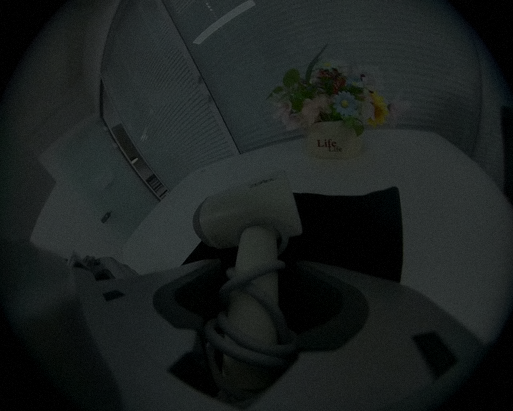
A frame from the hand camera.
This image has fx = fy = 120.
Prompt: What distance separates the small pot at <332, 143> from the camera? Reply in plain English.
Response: The small pot at <332, 143> has a depth from the camera of 7.8 in.

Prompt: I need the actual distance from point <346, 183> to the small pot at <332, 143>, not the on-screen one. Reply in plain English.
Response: Point <346, 183> and the small pot at <332, 143> sit about 3.6 in from each other.

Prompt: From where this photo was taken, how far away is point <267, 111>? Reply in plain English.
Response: The estimated depth of point <267, 111> from the camera is 14.7 in.

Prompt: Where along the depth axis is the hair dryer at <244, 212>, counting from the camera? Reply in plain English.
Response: In camera coordinates, the hair dryer at <244, 212> has a depth of 3.9 in.

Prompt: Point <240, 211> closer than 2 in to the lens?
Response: Nope

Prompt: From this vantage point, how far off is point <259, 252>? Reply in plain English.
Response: From where the picture was taken, point <259, 252> is about 3.4 in away.

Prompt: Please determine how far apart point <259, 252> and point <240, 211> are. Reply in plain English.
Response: Point <259, 252> and point <240, 211> sit about 1.4 in from each other.

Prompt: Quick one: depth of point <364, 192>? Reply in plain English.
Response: The camera is separated from point <364, 192> by 5.4 in.

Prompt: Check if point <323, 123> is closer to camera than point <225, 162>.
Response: Yep

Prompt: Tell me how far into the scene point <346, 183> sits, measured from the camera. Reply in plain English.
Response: From the viewpoint of this photo, point <346, 183> is 6.5 in away.

